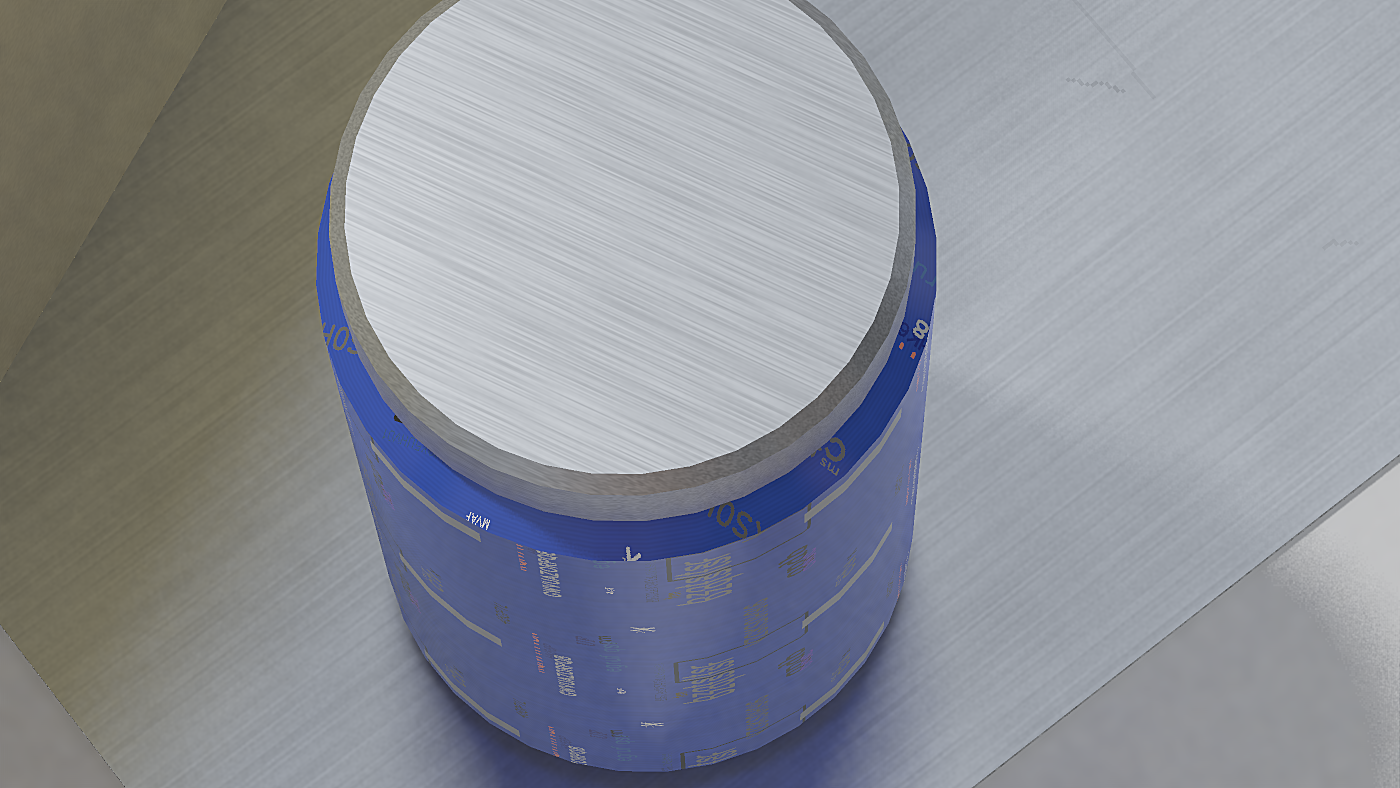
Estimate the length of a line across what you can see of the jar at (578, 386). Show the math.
Actual size ≈ 7.2 cm
Edge pixels: (337, 386), (926, 386)
Size in the image = 926 − 337 = 589 px
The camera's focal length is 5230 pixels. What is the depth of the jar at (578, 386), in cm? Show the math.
Depth = focal length × actual size ÷ size in the image = 5230 × 7.2 ÷ 589 = 63.9 cm
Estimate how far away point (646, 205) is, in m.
0.61
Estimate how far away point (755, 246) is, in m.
0.61
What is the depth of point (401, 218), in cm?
61.1
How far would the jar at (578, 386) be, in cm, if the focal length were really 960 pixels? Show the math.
Depth = focal length × actual size ÷ size in the image = 960 × 7.2 ÷ 589 = 11.7 cm
